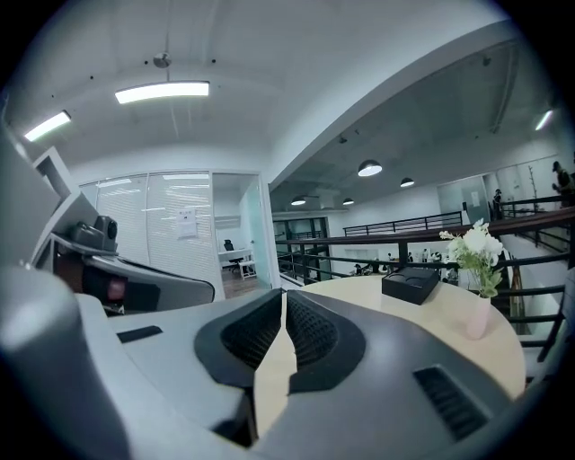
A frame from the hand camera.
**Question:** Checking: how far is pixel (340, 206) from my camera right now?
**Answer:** As far as I can tell, pixel (340, 206) is 658 cm from the camera.

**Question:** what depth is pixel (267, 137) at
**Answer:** In this image, the depth of pixel (267, 137) is roughly 251 cm.

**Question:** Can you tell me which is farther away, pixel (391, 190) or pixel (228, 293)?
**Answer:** Of pixel (391, 190) and pixel (228, 293), the camera is farther from pixel (391, 190).

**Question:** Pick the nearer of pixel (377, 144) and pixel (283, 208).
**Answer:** Of pixel (377, 144) and pixel (283, 208), the shallower in depth is pixel (377, 144).

